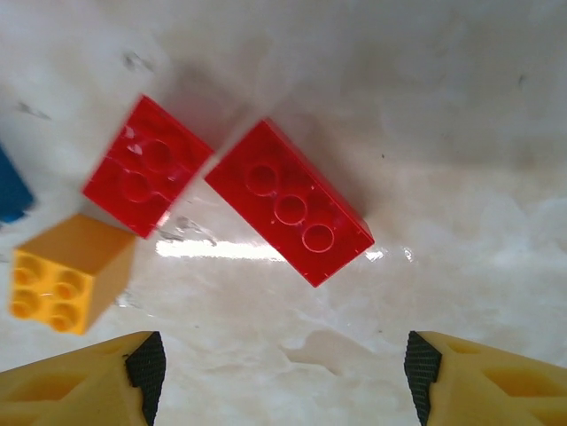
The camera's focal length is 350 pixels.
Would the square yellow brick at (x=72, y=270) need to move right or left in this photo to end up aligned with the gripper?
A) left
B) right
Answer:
B
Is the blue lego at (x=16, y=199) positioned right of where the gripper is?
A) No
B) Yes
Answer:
A
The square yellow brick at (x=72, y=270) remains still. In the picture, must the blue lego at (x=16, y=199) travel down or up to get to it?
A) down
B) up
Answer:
A
